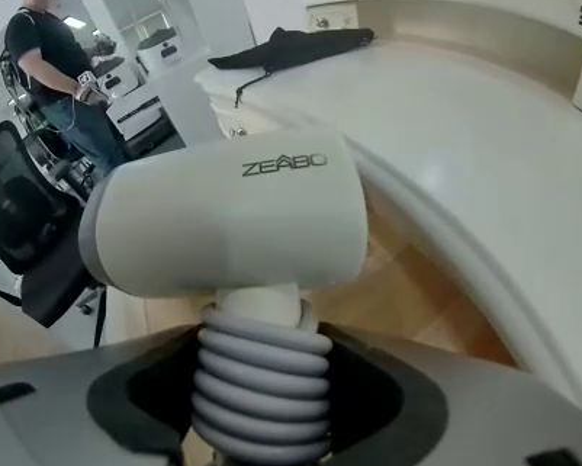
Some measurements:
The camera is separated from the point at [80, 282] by 24 inches.
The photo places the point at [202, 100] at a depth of 39 inches.
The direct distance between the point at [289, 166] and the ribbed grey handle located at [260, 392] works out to 3 inches.
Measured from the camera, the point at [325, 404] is 3 inches away.
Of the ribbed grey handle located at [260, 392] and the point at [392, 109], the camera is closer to the ribbed grey handle located at [260, 392].
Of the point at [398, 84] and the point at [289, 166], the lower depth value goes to the point at [289, 166].
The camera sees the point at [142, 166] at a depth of 3 inches.
